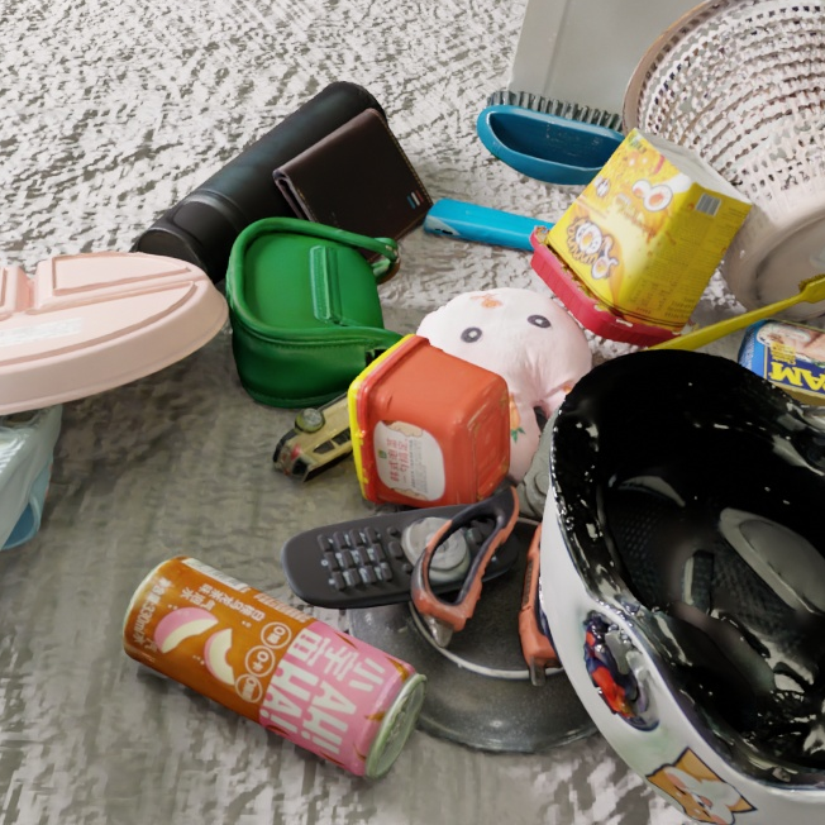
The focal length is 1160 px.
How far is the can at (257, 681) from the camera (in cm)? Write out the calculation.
Edge pixels: (133, 594), (411, 733)
Actual size parallel to the image plane ≈ 15.6 cm
Apparent size = √((411 − 133)² + (733 − 594)²) = 311 px
Depth = focal length × actual size / apparent size = 1160 × 15.6 / 311 = 58.2 cm
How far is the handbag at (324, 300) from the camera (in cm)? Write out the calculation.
Edge pixels: (306, 220), (306, 408)
Actual size parallel to the image plane ≈ 12.6 cm
Apparent size = 408 − 220 = 188 px
Depth = focal length × actual size / apparent size = 1160 × 12.6 / 188 = 77.7 cm
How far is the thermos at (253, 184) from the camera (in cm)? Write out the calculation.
Edge pixels: (178, 258), (365, 89)
Actual size parallel to the image plane ≈ 19.1 cm
Apparent size = √((365 − 178)² + (258 − 89)²) = 252 px
Depth = focal length × actual size / apparent size = 1160 × 19.1 / 252 = 87.9 cm
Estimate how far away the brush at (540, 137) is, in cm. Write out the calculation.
Edge pixels: (477, 117), (616, 149)
Actual size parallel to the image plane ≈ 12.3 cm
Apparent size = √((616 − 477)² + (149 − 117)²) = 143 px
Depth = focal length × actual size / apparent size = 1160 × 12.3 / 143 = 99.8 cm
